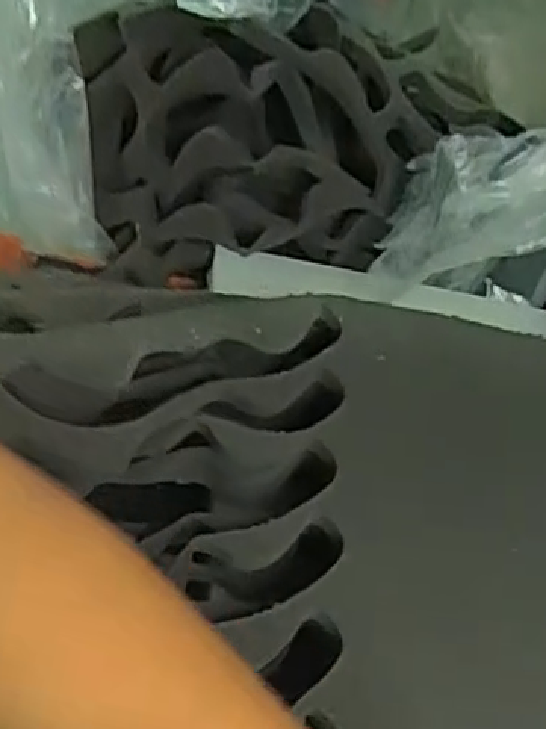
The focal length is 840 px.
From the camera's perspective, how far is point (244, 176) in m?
0.657

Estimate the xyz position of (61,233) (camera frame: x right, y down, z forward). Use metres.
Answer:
(-0.146, -0.086, 0.660)

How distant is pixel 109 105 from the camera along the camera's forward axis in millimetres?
648

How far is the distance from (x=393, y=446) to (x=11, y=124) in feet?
1.126

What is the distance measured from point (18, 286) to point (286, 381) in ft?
0.562

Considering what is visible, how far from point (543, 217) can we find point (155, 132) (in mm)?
285

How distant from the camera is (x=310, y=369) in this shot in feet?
1.761

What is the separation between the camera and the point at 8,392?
1.574ft

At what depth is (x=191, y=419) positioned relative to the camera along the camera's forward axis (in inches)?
19.74

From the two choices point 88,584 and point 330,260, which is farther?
point 330,260

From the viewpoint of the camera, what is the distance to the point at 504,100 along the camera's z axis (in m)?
0.816

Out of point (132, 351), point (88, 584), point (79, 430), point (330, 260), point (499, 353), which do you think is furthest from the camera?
point (330, 260)

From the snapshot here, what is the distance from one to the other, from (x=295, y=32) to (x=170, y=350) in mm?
306

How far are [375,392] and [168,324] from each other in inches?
6.81

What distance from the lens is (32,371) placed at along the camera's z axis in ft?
1.625

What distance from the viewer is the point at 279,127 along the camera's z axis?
28.84 inches

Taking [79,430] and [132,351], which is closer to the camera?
[79,430]

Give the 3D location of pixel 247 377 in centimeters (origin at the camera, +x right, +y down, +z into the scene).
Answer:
(-1.4, 1.0, 53.0)

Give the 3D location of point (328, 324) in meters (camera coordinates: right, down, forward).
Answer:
(0.038, -0.024, 0.571)

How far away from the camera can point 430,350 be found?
2.023 ft

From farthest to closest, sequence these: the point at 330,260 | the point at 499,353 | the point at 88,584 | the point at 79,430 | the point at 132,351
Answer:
the point at 330,260, the point at 499,353, the point at 132,351, the point at 79,430, the point at 88,584

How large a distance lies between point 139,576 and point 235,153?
1.288 ft

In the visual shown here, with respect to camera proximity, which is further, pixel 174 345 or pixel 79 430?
pixel 174 345
